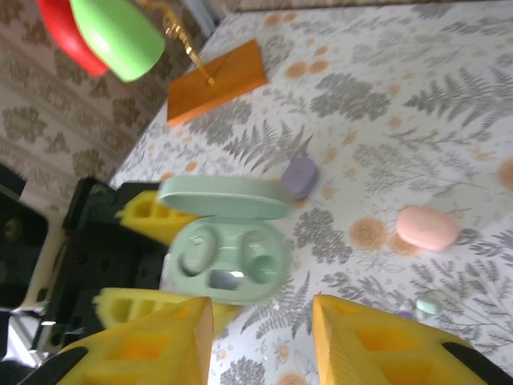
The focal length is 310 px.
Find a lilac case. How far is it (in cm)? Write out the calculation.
Pixel: (299, 176)
Edge pixels: (286, 168), (313, 185)
Apparent span = sqrt((313 - 286)**2 + (185 - 168)**2) = 32 px
Real span ~ 4.4 cm
Depth = focal length * real span / apparent span = 310 * 4.4 / 32 = 42.6 cm
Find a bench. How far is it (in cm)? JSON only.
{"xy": [449, 96], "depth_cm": 40.8}
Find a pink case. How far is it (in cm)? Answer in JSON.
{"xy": [430, 228], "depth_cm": 32.1}
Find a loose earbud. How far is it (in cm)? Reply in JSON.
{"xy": [430, 305], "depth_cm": 30.4}
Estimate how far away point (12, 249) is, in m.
0.12
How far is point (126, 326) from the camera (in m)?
0.07
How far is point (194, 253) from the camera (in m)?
0.15
